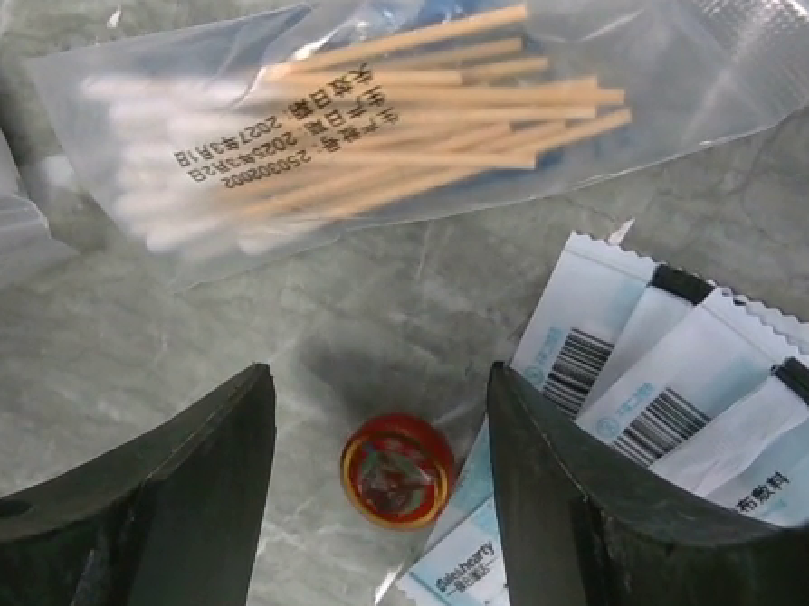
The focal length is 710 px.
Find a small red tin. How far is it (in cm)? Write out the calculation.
Location: (397, 471)
Endpoints: (398, 413), (398, 529)
Apparent span = 529 - 413 = 116 px
Actual span ≈ 2.7 cm
Depth = focal length * actual span / apparent span = 710 * 2.7 / 116 = 16.5 cm
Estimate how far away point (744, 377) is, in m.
0.132
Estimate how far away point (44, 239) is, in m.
0.155
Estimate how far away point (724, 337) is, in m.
0.131
